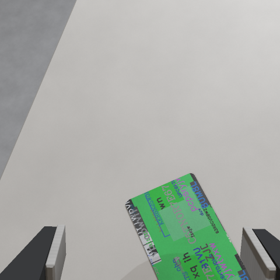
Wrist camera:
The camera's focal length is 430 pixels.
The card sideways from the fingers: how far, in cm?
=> The lateral move that lines the hand up with the card is 3.5 cm right.
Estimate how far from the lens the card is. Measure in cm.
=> The card has a depth from the camera of 28.9 cm.
